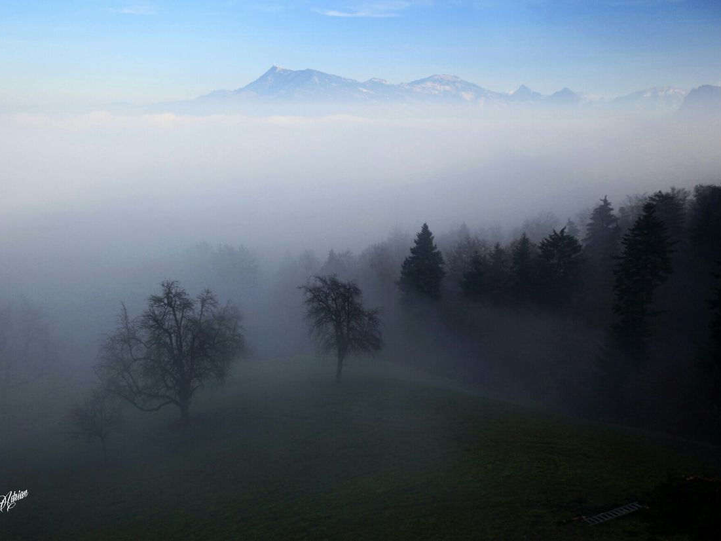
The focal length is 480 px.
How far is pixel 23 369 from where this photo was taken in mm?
60575

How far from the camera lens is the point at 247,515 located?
2214cm

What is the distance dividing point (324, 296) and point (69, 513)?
24.6 m

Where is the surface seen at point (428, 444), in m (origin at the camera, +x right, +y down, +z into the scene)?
(3.97, 10.21, 28.19)

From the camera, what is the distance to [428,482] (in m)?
22.9

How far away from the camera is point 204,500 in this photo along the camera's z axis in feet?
81.7

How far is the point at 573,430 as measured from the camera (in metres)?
29.9

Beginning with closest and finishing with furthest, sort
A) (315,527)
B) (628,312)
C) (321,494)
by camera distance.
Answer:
(315,527) → (321,494) → (628,312)

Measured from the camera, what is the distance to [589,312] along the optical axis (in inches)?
1991

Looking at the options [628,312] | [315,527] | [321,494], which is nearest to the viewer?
[315,527]

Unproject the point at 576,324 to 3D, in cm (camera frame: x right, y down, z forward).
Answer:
(2235, 563, 5046)

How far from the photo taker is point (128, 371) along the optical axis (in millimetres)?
36982

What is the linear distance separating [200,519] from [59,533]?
25.8 ft

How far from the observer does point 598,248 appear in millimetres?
61367

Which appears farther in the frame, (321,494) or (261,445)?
(261,445)

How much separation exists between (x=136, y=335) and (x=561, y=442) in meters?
33.8

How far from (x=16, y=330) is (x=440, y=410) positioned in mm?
65945

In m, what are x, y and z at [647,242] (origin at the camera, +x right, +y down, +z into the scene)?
(22.26, -2.19, 37.98)

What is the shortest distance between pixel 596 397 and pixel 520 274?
17.8 meters

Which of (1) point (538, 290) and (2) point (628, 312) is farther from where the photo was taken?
(1) point (538, 290)

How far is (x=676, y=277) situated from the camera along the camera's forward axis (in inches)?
1893

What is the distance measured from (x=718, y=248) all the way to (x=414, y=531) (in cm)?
4594
